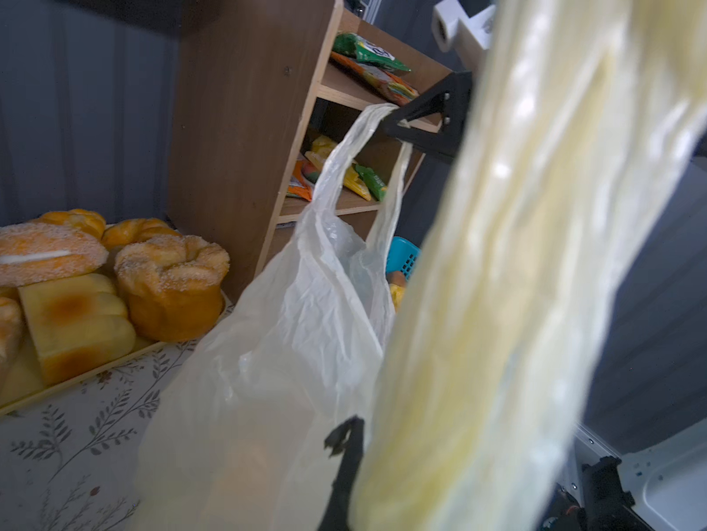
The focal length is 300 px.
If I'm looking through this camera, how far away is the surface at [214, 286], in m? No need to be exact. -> 0.38
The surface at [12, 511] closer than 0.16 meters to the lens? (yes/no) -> No
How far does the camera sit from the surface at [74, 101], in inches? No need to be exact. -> 15
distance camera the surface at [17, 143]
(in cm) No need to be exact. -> 36
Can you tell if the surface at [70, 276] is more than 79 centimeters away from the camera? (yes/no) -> No
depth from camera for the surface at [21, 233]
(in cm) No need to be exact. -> 32
